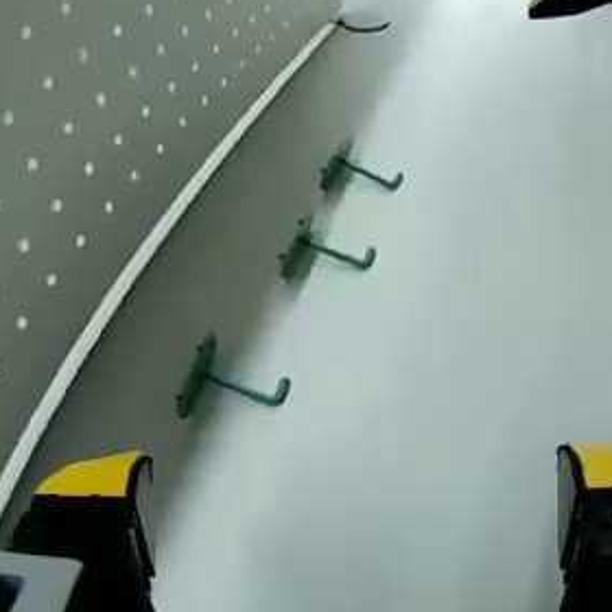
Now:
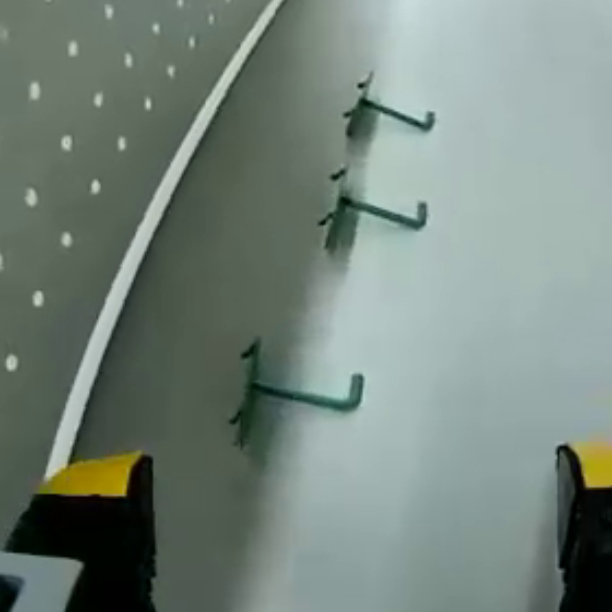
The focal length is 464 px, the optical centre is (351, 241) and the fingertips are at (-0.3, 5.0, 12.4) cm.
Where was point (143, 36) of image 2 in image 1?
[158, 92]
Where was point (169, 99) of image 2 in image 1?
[177, 148]
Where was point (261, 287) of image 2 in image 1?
[225, 304]
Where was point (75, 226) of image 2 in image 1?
[60, 270]
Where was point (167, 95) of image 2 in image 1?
[175, 144]
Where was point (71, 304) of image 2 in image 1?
[49, 332]
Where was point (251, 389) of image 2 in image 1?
[200, 376]
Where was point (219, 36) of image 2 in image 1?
[230, 97]
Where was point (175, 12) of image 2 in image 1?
[190, 74]
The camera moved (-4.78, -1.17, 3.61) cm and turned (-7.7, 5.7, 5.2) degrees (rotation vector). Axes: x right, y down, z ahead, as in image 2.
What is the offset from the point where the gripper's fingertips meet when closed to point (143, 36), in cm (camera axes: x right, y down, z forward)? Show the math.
Match in image 1: (158, 92)
Lens distortion: significant, but it mostly cancels in the depth
Without the rotation = (158, 92) rotated by (7.7, -5.7, -5.2) degrees = (72, 33)
Parallax in x = 72 - 143 = -71 px
Pixels from centre = 72 - 351 = -279 px
Depth = (focal length * move right - pixels from centre * move ahead) / parallax = (464 * (-4.78) - (-279) * 3.61) / (-71) = (-2217.92 - (-1007.19)) / (-71) = -1210.73 / (-71) = 17.1 cm
Right of the camera: about -9.0 cm
Down from the camera: about -8.9 cm
Offset = (right, down, depth) - fingertips = (-9.0, -8.9, 17.1) - (-0.3, 5.0, 12.4) = (-8.7, -13.9, 4.7) cm
Between the fingers? no
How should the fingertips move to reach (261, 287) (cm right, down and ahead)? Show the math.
Match in image 1: (225, 304)
Lens distortion: small
Without the rotation = (225, 304) rotated by (7.7, -5.7, -5.2) degrees = (179, 256)
Parallax in x = 179 - 261 = -82 px
Pixels from centre = 179 - 351 = -172 px
Depth = (focal length * move right - pixels from centre * move ahead) / parallax = (464 * (-4.78) - (-172) * 3.61) / (-82) = (-2217.92 - (-620.92)) / (-82) = -1597 / (-82) = 19.5 cm
Right of the camera = (x - centre x) * depth / focal length = (261 - 351) * 19.5 / 464 = -3.8 cm
Down from the camera = (y - centre y) * depth / focal length = (287 - 241) * 19.5 / 464 = 1.9 cm
Offset = (right, down, depth) - fingertips = (-3.8, 1.9, 19.5) - (-0.3, 5.0, 12.4) = (-3.5, -3.1, 7.1) cm
Between the fingers? no
